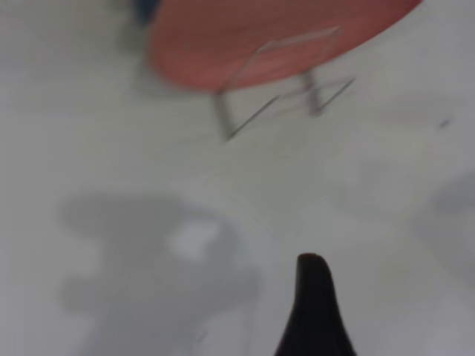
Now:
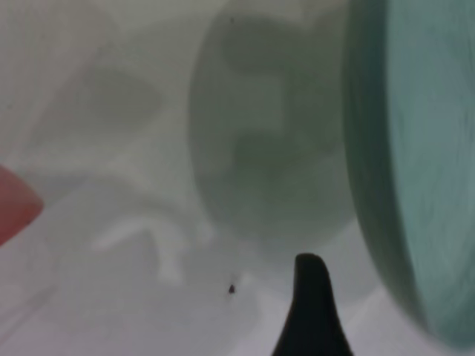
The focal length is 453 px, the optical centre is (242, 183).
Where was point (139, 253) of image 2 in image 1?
[398, 96]
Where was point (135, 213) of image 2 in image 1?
[400, 75]
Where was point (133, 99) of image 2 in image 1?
[411, 16]
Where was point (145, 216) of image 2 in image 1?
[405, 78]
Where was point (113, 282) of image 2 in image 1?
[383, 106]
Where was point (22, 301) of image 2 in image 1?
[342, 99]
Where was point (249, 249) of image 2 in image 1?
[458, 114]
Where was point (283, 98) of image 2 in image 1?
out of view
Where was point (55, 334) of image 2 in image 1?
[352, 121]
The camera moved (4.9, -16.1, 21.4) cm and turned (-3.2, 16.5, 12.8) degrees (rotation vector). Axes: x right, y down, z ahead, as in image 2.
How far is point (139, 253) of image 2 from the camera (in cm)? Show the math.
Match in image 1: (398, 96)
Lens distortion: small
With the camera's turn undone = (398, 96) rotated by (3.2, -16.5, -12.8) degrees = (239, 57)
Parallax in y = 57 - 253 = -196 px
Pixels from centre = 57 - 183 = -126 px
Depth = (focal length · move down - pixels from centre · move ahead) / parallax = (453 · (-16.1) - (-126) · 21.4) / (-196) = (-7293.3 - (-2696.4)) / (-196) = -4596.9 / (-196) = 23.5 cm
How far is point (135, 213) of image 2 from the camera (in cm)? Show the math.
Match in image 1: (400, 75)
Lens distortion: small
With the camera's turn undone = (400, 75) rotated by (3.2, -16.5, -12.8) degrees = (237, 37)
Parallax in y = 37 - 213 = -176 px
Pixels from centre = 37 - 183 = -146 px
Depth = (focal length · move down - pixels from centre · move ahead) / parallax = (453 · (-16.1) - (-146) · 21.4) / (-176) = (-7293.3 - (-3124.4)) / (-176) = -4168.9 / (-176) = 23.7 cm
